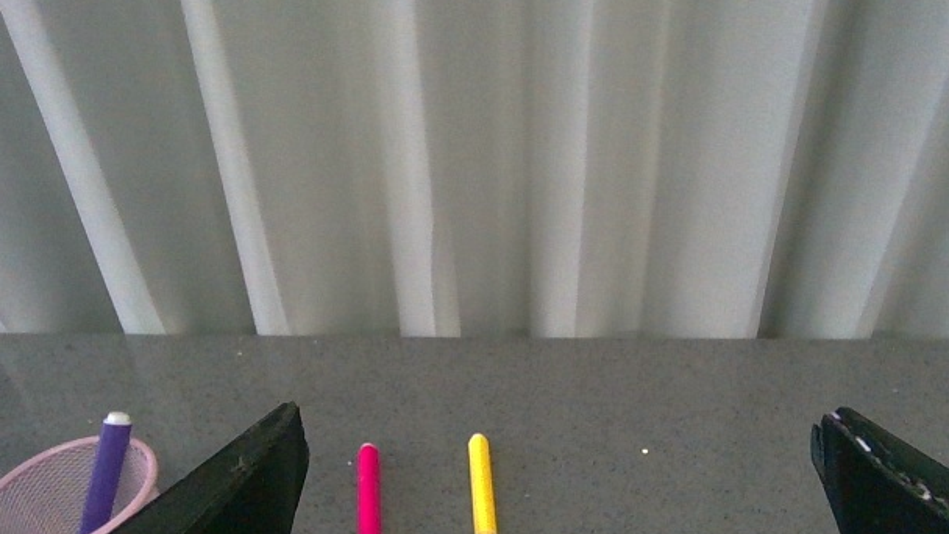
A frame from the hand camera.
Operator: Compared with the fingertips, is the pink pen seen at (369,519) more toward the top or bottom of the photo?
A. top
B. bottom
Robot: B
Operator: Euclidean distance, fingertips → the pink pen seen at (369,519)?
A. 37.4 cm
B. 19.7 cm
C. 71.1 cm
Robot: A
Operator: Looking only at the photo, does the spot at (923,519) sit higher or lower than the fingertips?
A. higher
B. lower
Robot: B
